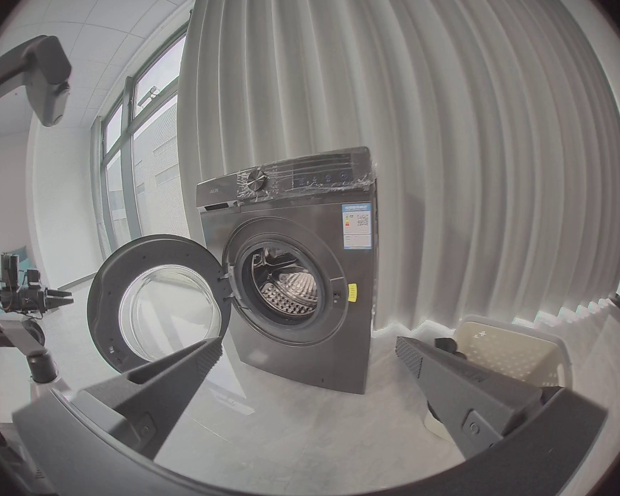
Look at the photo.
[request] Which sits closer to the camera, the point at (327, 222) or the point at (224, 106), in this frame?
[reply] The point at (327, 222)
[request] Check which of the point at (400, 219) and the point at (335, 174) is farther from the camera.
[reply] The point at (400, 219)
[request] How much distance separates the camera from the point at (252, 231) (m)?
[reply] Approx. 0.548 m
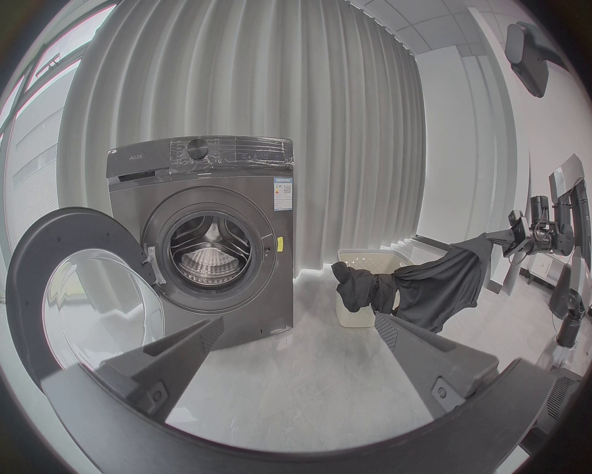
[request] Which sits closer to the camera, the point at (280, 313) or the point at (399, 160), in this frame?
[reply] The point at (280, 313)
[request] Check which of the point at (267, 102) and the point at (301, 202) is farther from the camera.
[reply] The point at (301, 202)
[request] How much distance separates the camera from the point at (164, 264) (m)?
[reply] Approx. 0.413 m
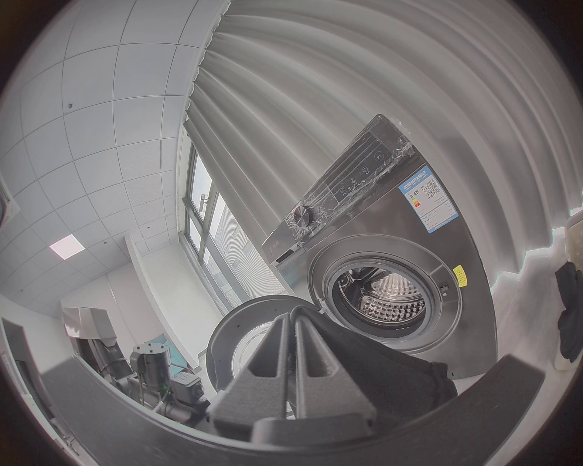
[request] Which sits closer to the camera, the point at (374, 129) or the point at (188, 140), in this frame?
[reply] The point at (374, 129)
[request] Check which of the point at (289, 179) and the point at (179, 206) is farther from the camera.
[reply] The point at (179, 206)
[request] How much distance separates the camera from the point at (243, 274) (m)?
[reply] Approx. 2.432 m
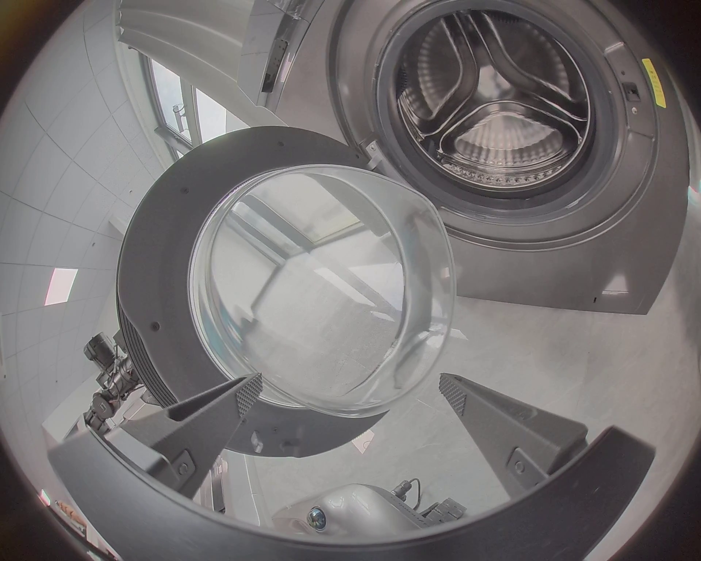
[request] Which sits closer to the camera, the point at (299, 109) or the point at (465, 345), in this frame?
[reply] The point at (299, 109)
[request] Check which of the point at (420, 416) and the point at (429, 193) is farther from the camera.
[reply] The point at (420, 416)
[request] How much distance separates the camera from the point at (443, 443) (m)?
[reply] Approx. 0.348 m
